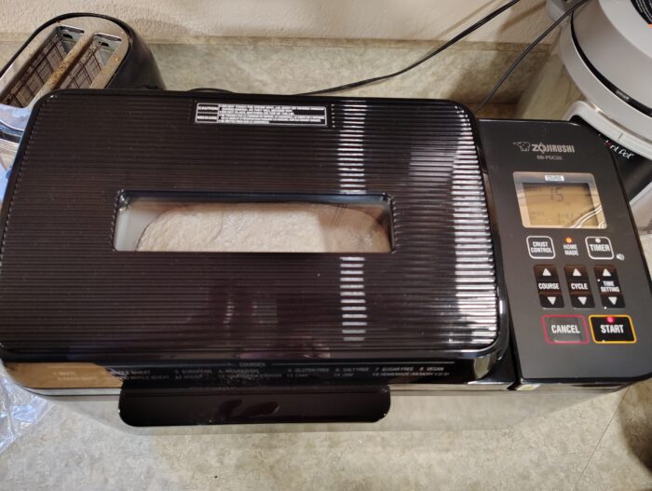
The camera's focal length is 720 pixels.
(1) Give me the depth of the zojirushi logo at <544, 147>. A rough figure will do.
Solution: roughly 58 centimetres
(2) Depth estimate for the toaster slot at <90, 61>, please. A rough figure will do.
Solution: roughly 68 centimetres
(3) Measure the straight-line distance from the toaster slot at <90, 61> to the black handle at <251, 404>. A rough figure will do.
Solution: roughly 37 centimetres
(4) Tell me how far it is between the warning label at <261, 115> and the zojirushi logo at <544, 147>. A rough figure will do.
Solution: roughly 23 centimetres
